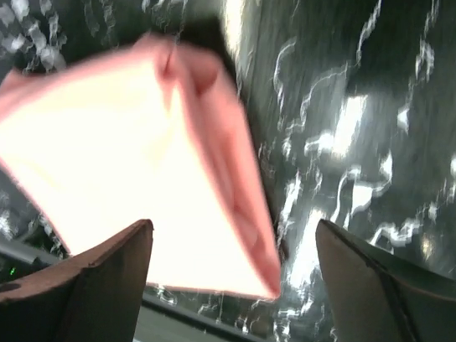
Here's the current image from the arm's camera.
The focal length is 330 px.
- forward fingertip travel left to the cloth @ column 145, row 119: 8 cm
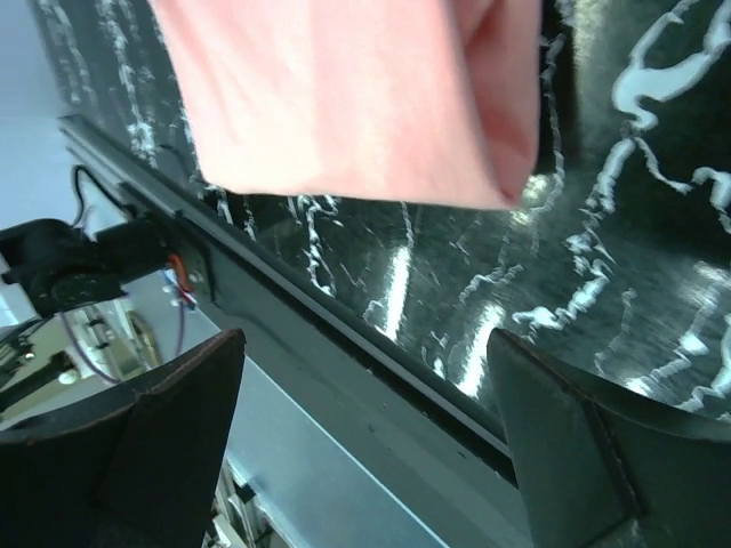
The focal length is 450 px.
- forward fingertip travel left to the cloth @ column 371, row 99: 7 cm
